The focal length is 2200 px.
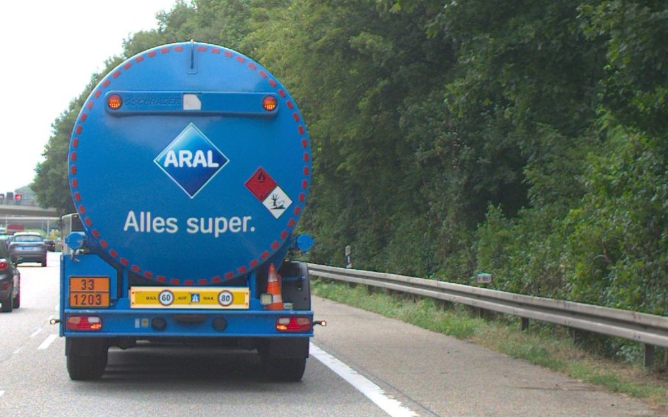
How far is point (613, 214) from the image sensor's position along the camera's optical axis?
4175cm

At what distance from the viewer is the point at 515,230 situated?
4946 centimetres

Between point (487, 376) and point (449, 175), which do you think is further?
point (449, 175)

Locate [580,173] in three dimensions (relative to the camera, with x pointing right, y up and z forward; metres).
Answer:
(5.06, 0.72, 45.66)

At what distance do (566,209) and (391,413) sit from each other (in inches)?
1083

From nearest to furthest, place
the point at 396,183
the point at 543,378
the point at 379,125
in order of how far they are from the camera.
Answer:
the point at 543,378, the point at 379,125, the point at 396,183

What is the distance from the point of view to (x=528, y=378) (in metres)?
24.2

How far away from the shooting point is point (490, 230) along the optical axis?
54.7 meters

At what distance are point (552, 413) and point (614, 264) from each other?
19.2 metres

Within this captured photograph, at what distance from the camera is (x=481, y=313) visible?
3636cm

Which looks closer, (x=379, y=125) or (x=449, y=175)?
(x=379, y=125)

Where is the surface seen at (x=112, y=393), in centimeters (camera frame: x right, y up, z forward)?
(-210, -175, 2078)

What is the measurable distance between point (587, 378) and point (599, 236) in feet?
45.7

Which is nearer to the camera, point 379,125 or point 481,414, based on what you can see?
point 481,414

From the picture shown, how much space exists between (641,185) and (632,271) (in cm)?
282

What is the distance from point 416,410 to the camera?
19.3 meters

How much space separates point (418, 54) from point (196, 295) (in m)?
36.4

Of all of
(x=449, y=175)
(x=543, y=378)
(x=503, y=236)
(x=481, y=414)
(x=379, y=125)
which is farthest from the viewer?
(x=449, y=175)

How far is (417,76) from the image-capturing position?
2206 inches

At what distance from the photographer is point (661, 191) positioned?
34607mm

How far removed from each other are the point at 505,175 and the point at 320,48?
7.17 m

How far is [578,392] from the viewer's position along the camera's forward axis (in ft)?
72.0

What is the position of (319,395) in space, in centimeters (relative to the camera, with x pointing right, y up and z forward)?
(-14, -178, 2107)
